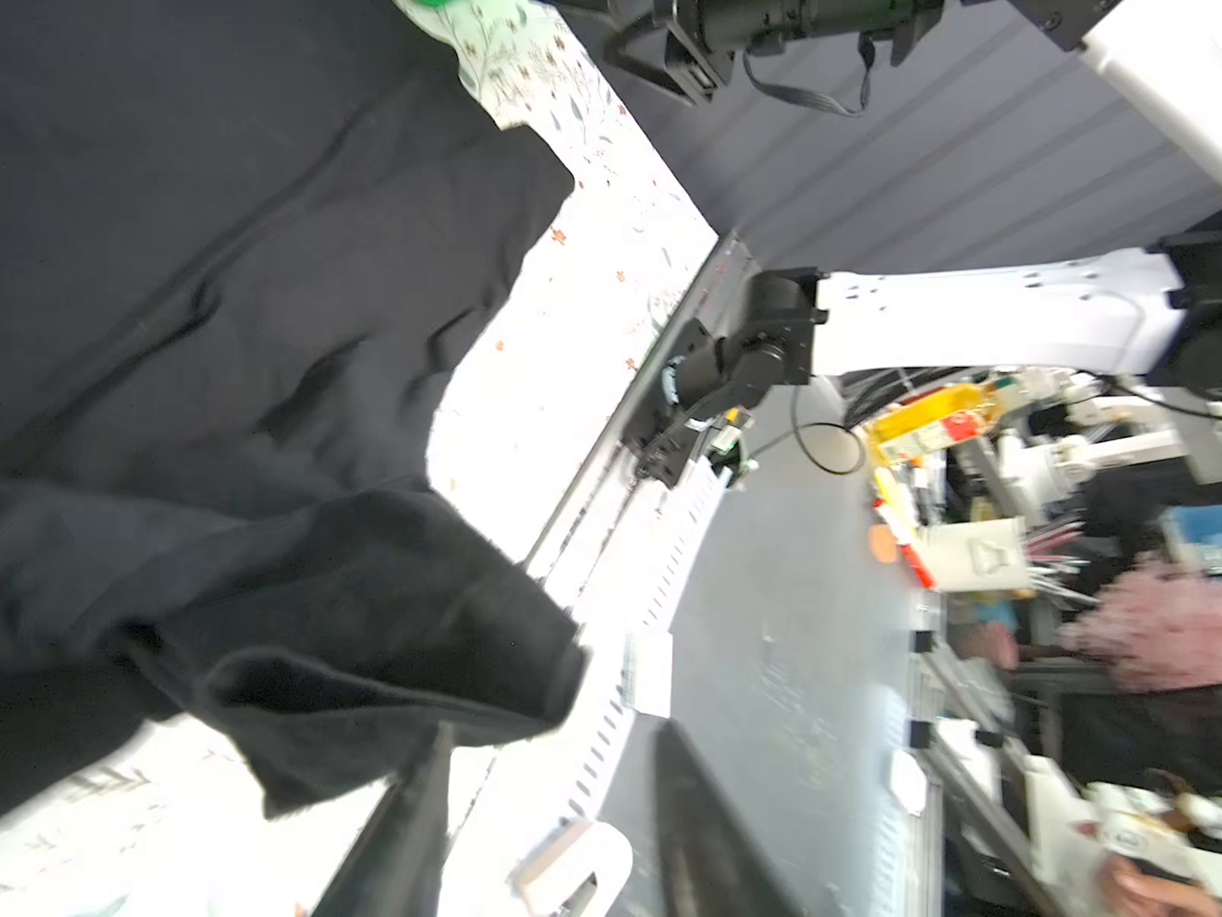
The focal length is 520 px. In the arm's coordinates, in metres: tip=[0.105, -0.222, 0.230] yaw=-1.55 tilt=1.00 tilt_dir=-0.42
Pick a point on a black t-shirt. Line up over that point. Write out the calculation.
Black t-shirt: at (134, 318)
Spot straight below the gripper: (308, 717)
Offset right in the image: about -0.113 m
Offset up in the image: about 0.176 m
Image right, in the arm's axes = (cos(yaw), sin(yaw)) = (cos(-1.55), sin(-1.55)) = (0.021, -1.000)
Image up, in the arm's axes = (-sin(yaw), cos(yaw)) = (1.000, 0.021)
Move = offset right * image right + offset up * image up = -0.113 * (0.021, -1.000) + 0.176 * (1.000, 0.021) = (0.174, 0.117) m
Goal = tip + move = (0.105, -0.222) + (0.174, 0.117) = (0.279, -0.105) m
Length of the move = sqrt(0.174^2 + 0.117^2) = 0.210 m
Lined up before the move (within 0.02 m)? 0.210 >= 0.02, so no
